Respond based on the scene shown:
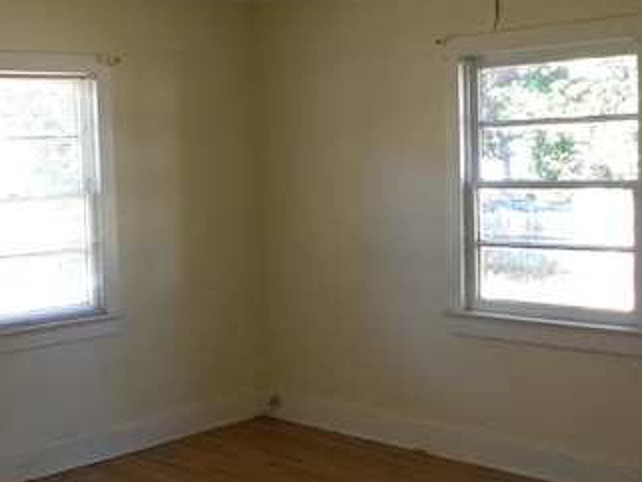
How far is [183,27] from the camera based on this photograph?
5640 millimetres

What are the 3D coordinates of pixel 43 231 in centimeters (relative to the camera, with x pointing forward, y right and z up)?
(500, -142, 5)

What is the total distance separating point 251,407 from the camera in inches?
240

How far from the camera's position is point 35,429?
499cm

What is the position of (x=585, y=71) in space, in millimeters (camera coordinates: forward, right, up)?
(4727, 1214, 783)

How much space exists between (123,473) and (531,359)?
7.02 ft

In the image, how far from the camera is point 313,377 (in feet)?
19.5

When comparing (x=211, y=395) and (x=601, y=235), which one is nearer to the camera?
(x=601, y=235)

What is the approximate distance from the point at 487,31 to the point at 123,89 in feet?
6.29

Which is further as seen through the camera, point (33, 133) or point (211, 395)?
point (211, 395)

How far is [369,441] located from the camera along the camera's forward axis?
5.59m

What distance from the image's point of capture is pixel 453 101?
201 inches

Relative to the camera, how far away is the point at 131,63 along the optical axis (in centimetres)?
537

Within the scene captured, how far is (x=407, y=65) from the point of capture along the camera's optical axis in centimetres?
531

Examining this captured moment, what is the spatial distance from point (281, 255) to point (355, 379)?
0.89m

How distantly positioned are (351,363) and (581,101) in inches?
77.1

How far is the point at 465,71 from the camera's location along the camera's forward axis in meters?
5.11

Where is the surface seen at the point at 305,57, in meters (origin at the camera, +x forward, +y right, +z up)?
(5.79, -0.10, 1.06)

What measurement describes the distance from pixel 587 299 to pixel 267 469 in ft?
5.91

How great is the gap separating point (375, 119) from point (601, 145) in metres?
1.29
